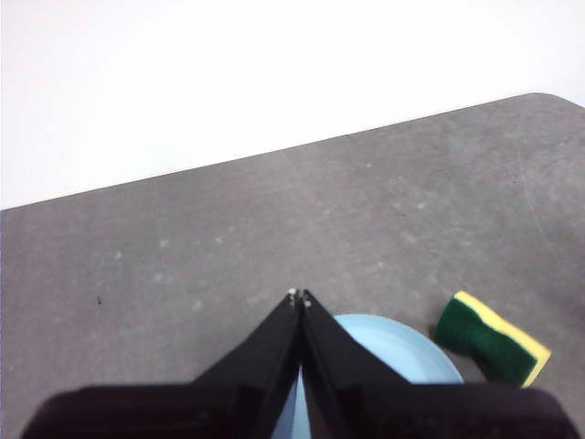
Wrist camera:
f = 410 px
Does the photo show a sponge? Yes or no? yes
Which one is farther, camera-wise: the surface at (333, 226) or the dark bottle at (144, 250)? not in view
